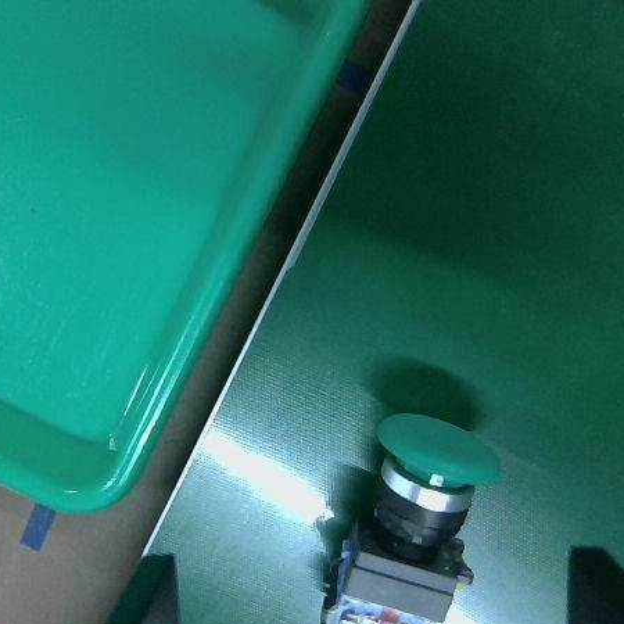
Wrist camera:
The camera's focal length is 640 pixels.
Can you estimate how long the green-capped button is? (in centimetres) Roughly 3.8 centimetres.
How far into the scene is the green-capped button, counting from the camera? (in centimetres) Roughly 19.2 centimetres.
